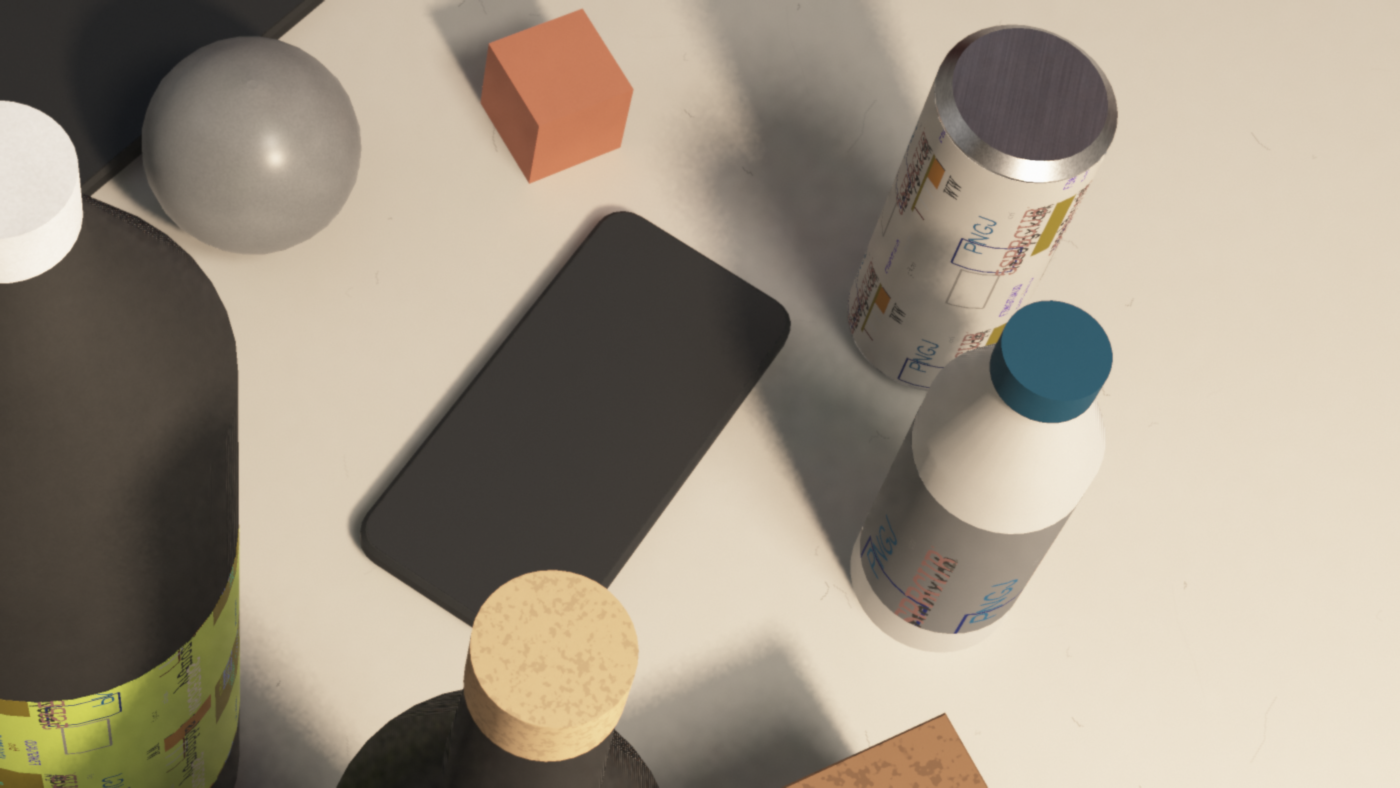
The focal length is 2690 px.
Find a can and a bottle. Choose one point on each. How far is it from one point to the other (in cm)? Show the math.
Can: at (980, 198), depth ≈ 75.9 cm
Bottle: at (985, 480), depth ≈ 72.6 cm
Difference across the image ≈ 7.9 cm
Depth difference = 75.9 − 72.6 = 3.3 cm
Total distance = √(difference across the image² + depth difference²) = √(7.9² + 3.3²) = 8.6 cm
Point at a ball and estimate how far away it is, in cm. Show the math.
Position in the image: (251, 145)
Edge pixels: (142, 146), (360, 146)
Apparent size = 360 − 142 = 218 px
Physical size ≈ 6.5 cm
Distance from the camera = focal length × physical size ÷ apparent size = 2690 × 6.5 ÷ 218 = 80.2 cm
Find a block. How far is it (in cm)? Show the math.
Position in the image: (555, 95)
Edge pixels: (529, 28), (582, 161)
Apparent size = √((582 − 529)² + (161 − 28)²) = 143 px
Physical size ≈ 4.7 cm
Distance from the camera = focal length × physical size ÷ apparent size = 2690 × 4.7 ÷ 143 = 88.4 cm
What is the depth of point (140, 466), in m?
0.542
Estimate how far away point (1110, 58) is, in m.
0.935
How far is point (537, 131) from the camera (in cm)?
84.9
